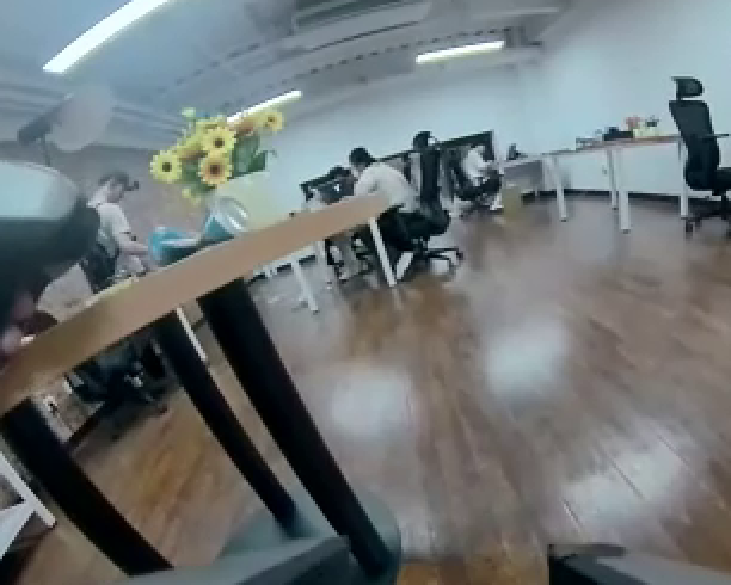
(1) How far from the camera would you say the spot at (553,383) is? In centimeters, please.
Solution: 107.0 centimeters.
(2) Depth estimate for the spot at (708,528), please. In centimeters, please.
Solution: 40.2 centimeters.
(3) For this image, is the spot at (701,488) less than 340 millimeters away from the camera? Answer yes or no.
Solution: No.
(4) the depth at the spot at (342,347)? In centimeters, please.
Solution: 208.9 centimeters.
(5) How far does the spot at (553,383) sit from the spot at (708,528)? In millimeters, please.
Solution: 686 millimeters.
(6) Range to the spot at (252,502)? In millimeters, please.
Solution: 1068 millimeters.
